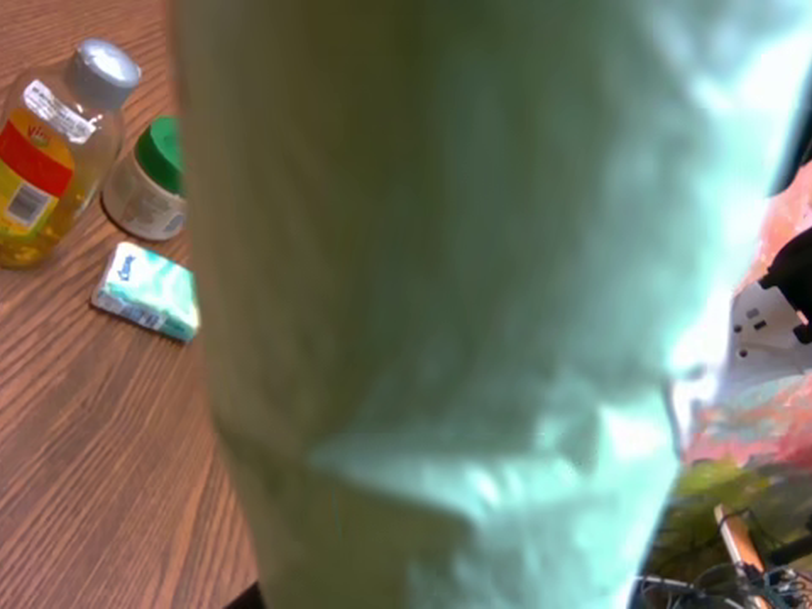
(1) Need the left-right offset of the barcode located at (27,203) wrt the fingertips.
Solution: Left by 24.5 centimetres.
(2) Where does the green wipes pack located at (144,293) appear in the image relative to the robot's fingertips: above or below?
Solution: Above.
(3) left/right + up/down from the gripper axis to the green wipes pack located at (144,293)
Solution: Left by 21.1 centimetres, down by 9.3 centimetres.
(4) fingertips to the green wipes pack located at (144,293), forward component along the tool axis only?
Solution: 28.6 centimetres.
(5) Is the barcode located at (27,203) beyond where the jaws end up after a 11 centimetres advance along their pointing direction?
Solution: Yes.
